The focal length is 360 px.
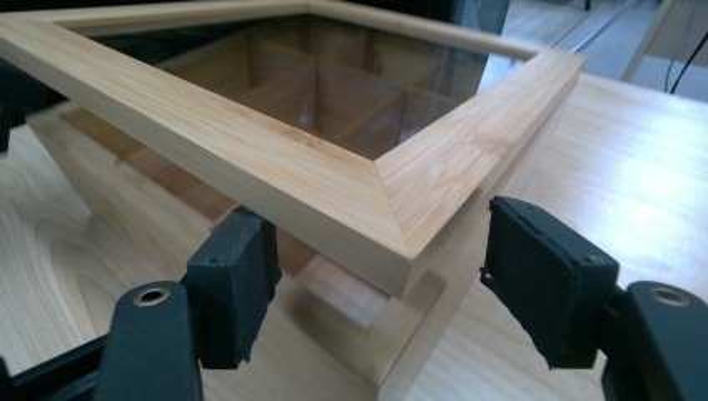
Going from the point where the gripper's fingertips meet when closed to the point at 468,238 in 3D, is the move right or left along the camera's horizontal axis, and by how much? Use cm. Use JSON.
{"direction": "right", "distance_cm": 2.4}

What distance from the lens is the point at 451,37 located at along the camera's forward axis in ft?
0.867

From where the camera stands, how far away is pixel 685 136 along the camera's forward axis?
30.4 centimetres

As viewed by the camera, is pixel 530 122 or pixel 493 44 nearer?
pixel 530 122

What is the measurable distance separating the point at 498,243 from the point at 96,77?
5.60 inches

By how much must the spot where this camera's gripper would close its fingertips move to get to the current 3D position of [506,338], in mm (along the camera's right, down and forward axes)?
(67, 62, 67)

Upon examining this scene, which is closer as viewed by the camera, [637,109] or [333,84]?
[333,84]

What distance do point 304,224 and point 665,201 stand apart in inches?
11.09

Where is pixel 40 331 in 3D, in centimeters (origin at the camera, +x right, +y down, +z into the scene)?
(-16.0, 6.8, 18.5)

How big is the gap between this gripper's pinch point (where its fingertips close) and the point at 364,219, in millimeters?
40

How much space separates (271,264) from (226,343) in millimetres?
22

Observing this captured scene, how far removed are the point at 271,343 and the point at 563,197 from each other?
222 millimetres

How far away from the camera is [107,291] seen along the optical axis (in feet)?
0.660

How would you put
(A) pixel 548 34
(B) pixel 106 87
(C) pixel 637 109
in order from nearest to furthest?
(B) pixel 106 87
(C) pixel 637 109
(A) pixel 548 34

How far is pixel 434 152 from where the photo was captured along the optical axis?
0.098m

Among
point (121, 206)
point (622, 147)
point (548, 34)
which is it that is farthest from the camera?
point (548, 34)

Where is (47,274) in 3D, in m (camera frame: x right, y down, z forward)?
(-0.178, 0.044, 0.210)

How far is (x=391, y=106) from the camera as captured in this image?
20.6cm

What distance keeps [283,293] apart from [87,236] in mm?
205

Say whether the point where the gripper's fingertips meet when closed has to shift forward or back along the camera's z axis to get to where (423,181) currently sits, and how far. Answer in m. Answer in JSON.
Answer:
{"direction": "back", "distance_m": 0.027}

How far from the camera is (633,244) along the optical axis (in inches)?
8.69

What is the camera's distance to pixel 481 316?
0.614 ft

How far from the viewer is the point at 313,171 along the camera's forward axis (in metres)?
0.083

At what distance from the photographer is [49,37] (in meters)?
0.168

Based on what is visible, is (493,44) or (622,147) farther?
(622,147)

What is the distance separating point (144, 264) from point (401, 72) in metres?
0.217

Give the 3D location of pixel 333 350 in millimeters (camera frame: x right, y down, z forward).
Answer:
(-5, 35, 84)
